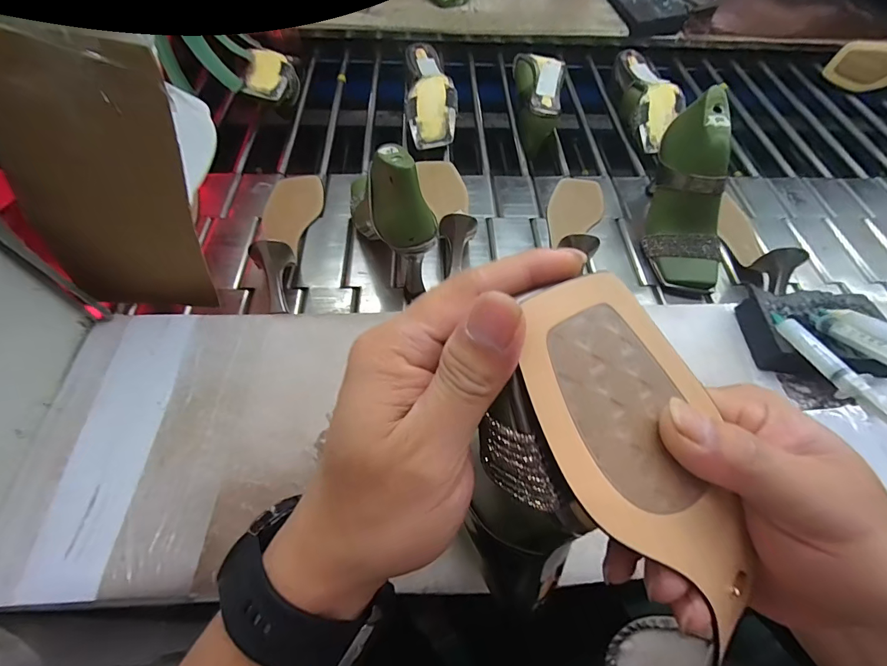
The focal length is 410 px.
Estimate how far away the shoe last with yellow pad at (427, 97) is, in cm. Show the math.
Edges: (431, 45), (431, 149)
Actual span ≈ 18.0 cm
Span in the image = 149 − 45 = 104 px
Depth = focal length × actual span / span in the image = 410 × 18.0 / 104 = 71.0 cm
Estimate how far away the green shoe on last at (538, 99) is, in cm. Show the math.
Edges: (540, 55), (531, 158)
Actual span ≈ 17.9 cm
Span in the image = √((540 − 531)² + (158 − 55)²) = 103 px
Depth = focal length × actual span / span in the image = 410 × 17.9 / 103 = 71.3 cm
